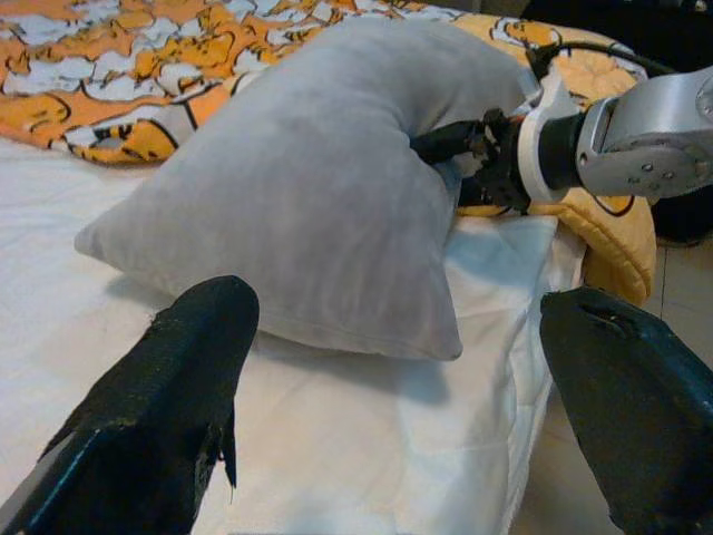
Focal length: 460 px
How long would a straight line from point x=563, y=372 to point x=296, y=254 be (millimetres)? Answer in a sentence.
Point x=563, y=372 and point x=296, y=254 sit about 189 mm from each other.
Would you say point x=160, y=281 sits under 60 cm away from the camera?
Yes
